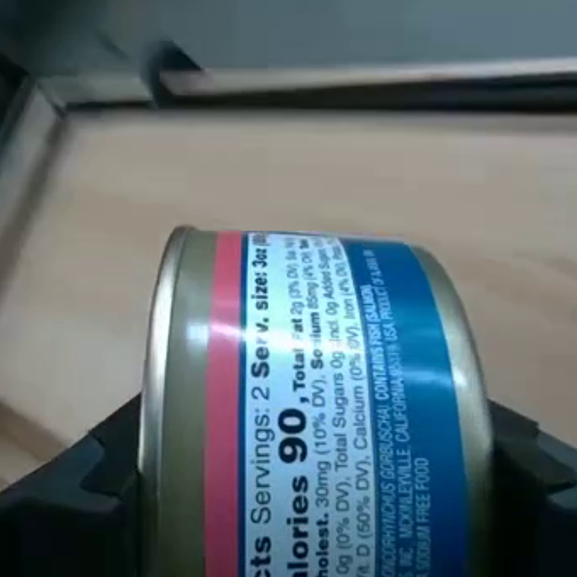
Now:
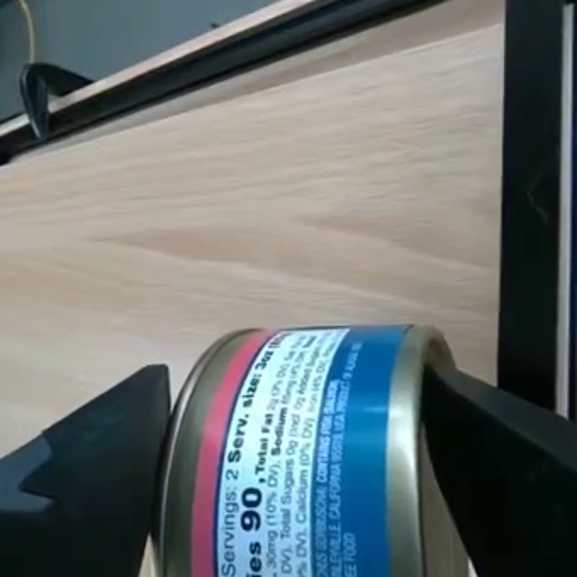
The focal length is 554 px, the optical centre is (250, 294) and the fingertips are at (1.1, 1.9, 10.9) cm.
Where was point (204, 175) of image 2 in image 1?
[398, 187]
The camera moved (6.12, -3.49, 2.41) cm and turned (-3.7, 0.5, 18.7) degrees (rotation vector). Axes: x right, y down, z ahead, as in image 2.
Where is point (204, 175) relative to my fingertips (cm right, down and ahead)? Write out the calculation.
In image 1: (398, 187)
Lens distortion: small
With the camera's turn undone = (398, 187) rotated by (3.7, -0.5, -18.7) degrees = (347, 108)
Disparity in x = 347 - 204 = 143 px
Pixels from centre = 347 - 250 = 97 px
Depth = (focal length * move right - pixels from centre * move ahead) / disparity = (554 * 6.12 - 97 * 2.41) / 143 = (3390.48 - 233.77) / 143 = 3156.71 / 143 = 22.1 cm
Right of the camera = (x - centre x) * depth / focal length = (204 - 250) * 22.1 / 554 = -1.8 cm
Down from the camera = (y - centre y) * depth / focal length = (175 - 294) * 22.1 / 554 = -4.7 cm
From the fingertips = (right, down, depth) - fingertips = (-1.8, -4.7, 22.1) - (1.1, 1.9, 10.9) = (-2.9, -6.6, 11.2) cm
Between the fingers? no
